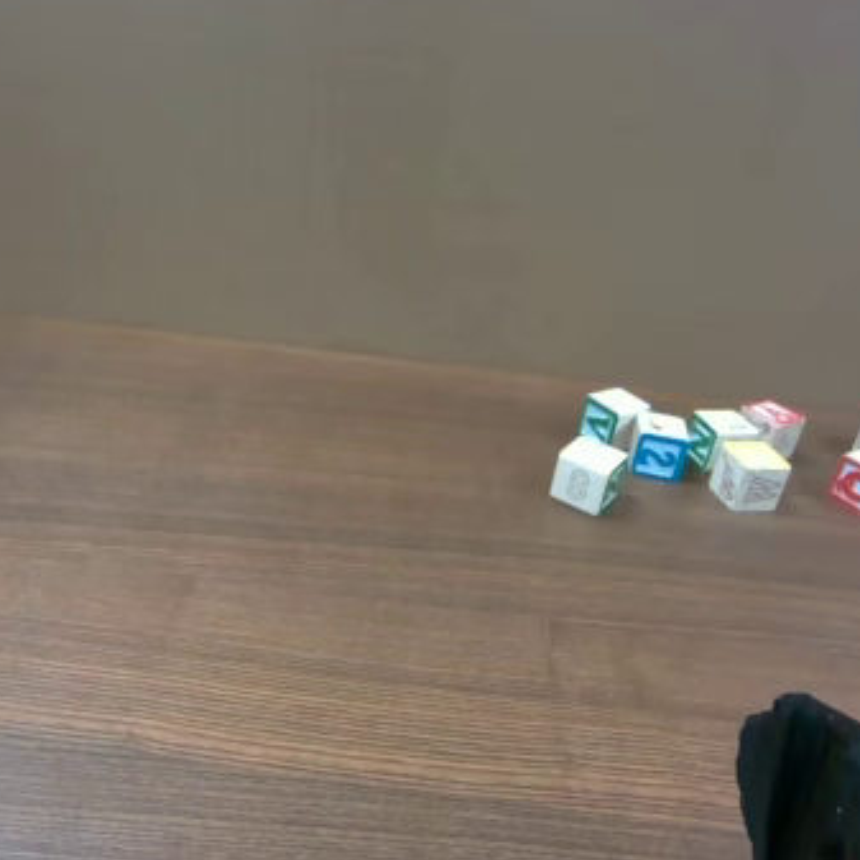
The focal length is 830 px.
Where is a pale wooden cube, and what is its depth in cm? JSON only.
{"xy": [590, 468], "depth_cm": 45.5}
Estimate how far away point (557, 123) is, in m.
0.54
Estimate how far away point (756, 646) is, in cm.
38.0
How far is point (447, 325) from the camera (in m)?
0.62
